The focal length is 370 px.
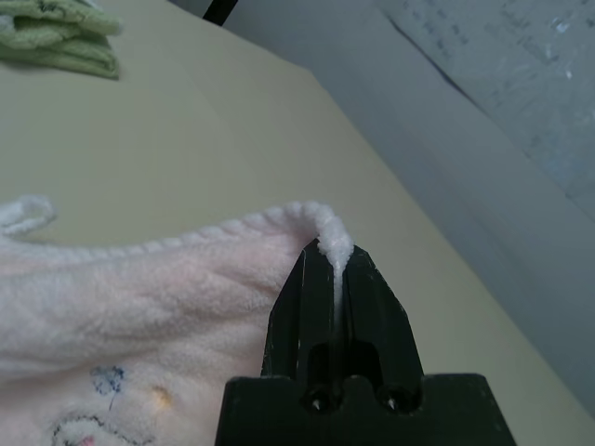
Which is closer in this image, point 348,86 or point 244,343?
point 244,343

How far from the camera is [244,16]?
60.14 inches

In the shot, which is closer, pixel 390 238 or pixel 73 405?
pixel 73 405

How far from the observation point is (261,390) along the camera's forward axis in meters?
0.064

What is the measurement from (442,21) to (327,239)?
1.240m

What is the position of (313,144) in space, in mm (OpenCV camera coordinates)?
(43, -169, 788)

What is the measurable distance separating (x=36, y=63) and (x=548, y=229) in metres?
1.134

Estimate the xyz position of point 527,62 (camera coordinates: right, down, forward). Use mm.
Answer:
(635, -436, 982)

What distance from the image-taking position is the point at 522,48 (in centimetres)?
98.8

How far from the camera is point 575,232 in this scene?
0.941m

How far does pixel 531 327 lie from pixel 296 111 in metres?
0.856

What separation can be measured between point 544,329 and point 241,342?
43.88 inches

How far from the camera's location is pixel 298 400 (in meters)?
0.063

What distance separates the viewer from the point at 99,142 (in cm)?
34.3

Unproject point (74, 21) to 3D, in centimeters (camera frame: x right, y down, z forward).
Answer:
(-21.7, -20.0, 35.7)

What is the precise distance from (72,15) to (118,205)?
20.1cm

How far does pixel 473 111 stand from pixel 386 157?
285 mm

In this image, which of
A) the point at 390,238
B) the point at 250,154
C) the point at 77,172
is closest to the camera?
the point at 77,172

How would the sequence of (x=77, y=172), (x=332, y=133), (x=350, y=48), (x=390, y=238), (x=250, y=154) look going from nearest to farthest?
(x=77, y=172) → (x=250, y=154) → (x=390, y=238) → (x=332, y=133) → (x=350, y=48)

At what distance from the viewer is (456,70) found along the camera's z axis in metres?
1.078

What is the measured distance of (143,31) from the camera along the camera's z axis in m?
0.570

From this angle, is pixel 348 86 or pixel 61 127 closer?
pixel 61 127

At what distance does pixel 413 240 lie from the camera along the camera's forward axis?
83.8 centimetres
